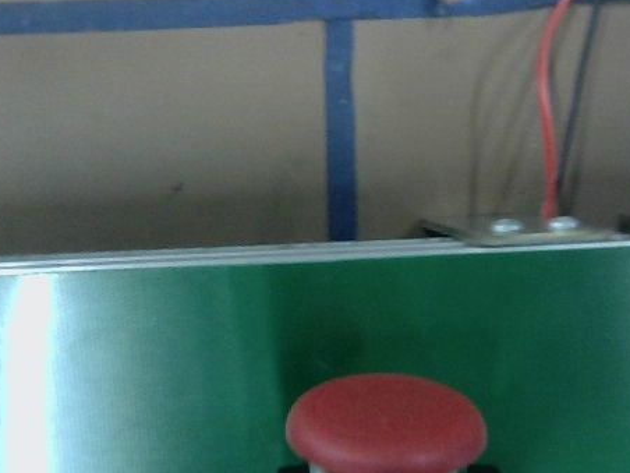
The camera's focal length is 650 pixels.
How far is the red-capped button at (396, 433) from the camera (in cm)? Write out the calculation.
True size ≈ 4.1 cm
Edges: (286, 433), (485, 433)
Size in pixels = 485 − 286 = 199 px
Depth = focal length × true size / size in pixels = 650 × 4.1 / 199 = 13.4 cm
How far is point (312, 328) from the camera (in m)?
0.16
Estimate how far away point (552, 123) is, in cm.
22.4
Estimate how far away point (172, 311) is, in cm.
15.6
